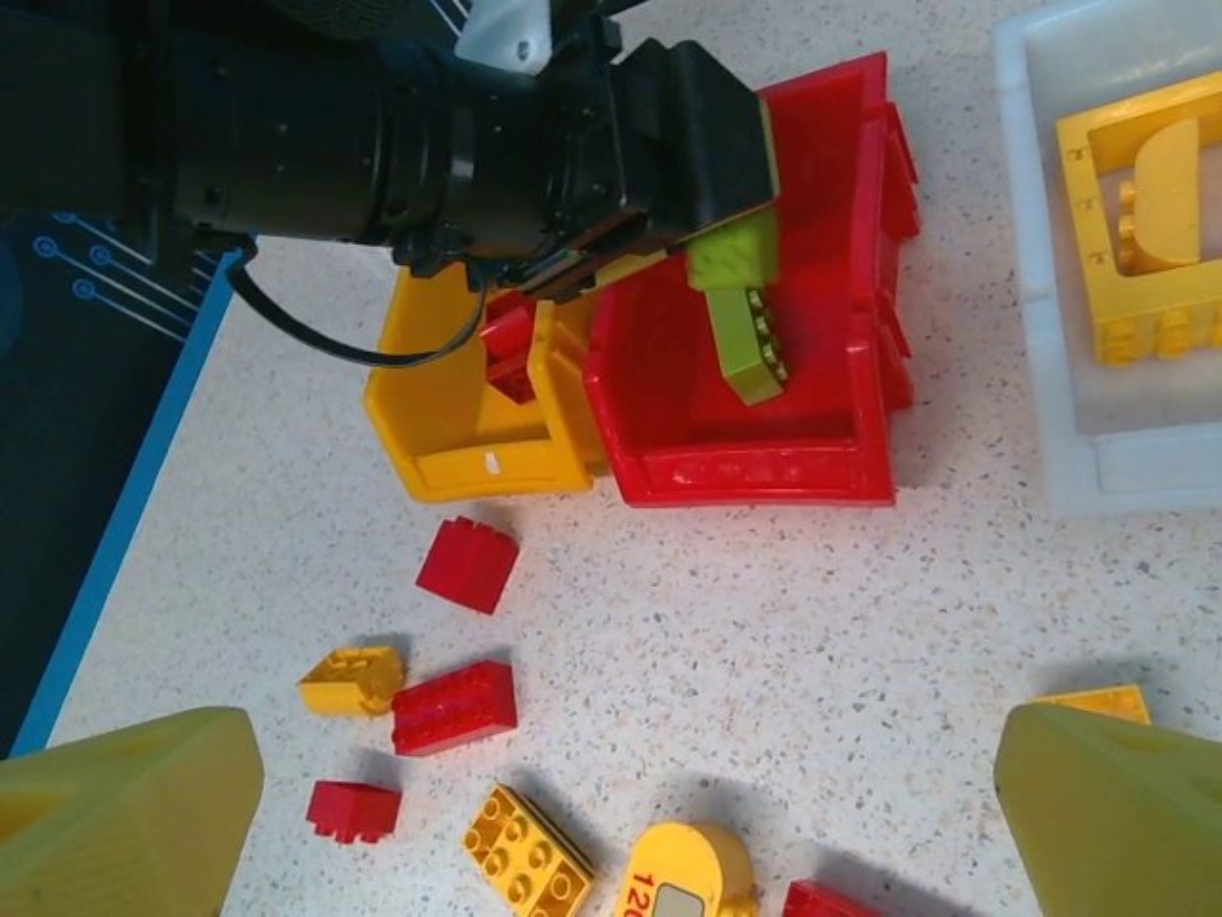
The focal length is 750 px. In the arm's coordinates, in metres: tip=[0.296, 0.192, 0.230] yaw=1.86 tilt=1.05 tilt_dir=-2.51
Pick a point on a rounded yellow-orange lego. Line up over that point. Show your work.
Rounded yellow-orange lego: at (673, 885)
Spot straight below the gripper: (940, 820)
Gap right in the image ≈ -0.090 m
Gap up in the image ≈ -0.019 m
Image right, in the arm's axes = (cos(yaw), sin(yaw)) = (cos(1.86), sin(1.86)) = (-0.285, 0.958)
Image up, in the arm's axes = (-sin(yaw), cos(yaw)) = (-0.958, -0.285)
Move = gap right × image right + gap up × image up = -0.090 × (-0.285, 0.958) + (-0.019) × (-0.958, -0.285) = (0.044, -0.081) m
Goal = tip + move = (0.296, 0.192) + (0.044, -0.081) = (0.340, 0.111) m
Distance to move = √(0.044² + (-0.081)²) = 0.092 m
Lined up to begin with (within 0.02 m)? 0.092 ≥ 0.02, so no
